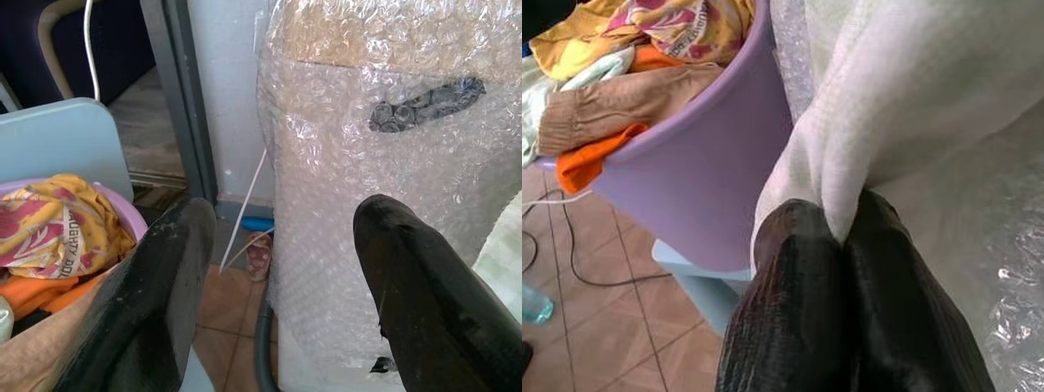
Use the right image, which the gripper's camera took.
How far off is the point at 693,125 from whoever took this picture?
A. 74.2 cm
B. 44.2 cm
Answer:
B
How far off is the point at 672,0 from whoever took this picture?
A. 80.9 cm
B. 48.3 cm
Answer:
B
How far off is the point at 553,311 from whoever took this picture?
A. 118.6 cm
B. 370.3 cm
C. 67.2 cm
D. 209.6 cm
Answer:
A
